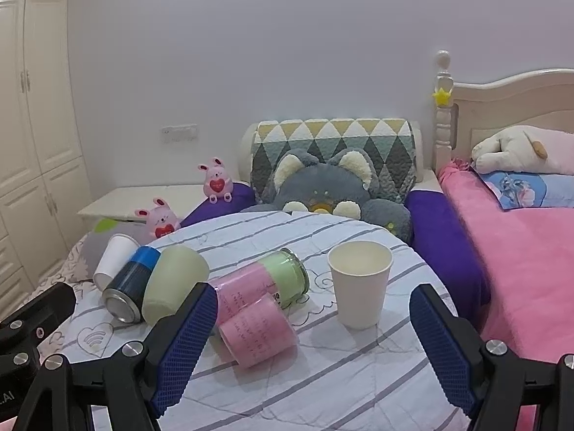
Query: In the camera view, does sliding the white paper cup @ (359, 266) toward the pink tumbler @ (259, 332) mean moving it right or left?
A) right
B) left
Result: B)
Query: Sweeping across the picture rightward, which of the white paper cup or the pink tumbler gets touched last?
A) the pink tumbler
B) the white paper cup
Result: B)
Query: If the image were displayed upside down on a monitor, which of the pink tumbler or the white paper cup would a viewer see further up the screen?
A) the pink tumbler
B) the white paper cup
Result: A)
